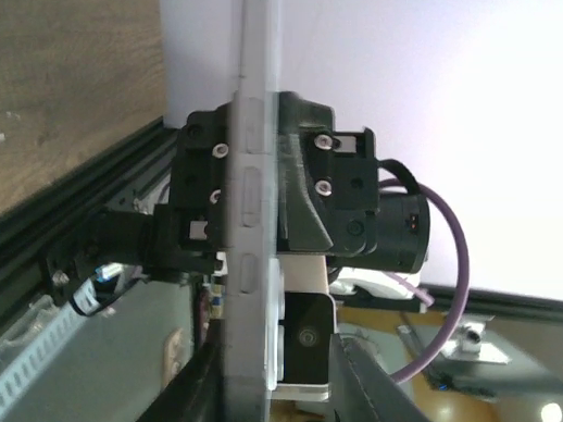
Measured from the camera, the spot at pixel <202, 45> is 69 cm away.
As far as I can tell, the spot at pixel <48, 220> is 42 cm from the camera.
The nearer to the camera, of the spot at pixel <283, 100> and the spot at pixel <271, 108>, is the spot at pixel <271, 108>.
Between the spot at pixel <271, 108> and the spot at pixel <283, 100>, the distance is 4 cm.
The spot at pixel <64, 221> lies at roughly 45 cm from the camera.
Of the two, the spot at pixel <337, 351> and the spot at pixel <148, 348>, the farther is the spot at pixel <148, 348>.
The real-world distance between the spot at pixel <148, 348> and the spot at pixel <337, 351> is approximately 70 cm.
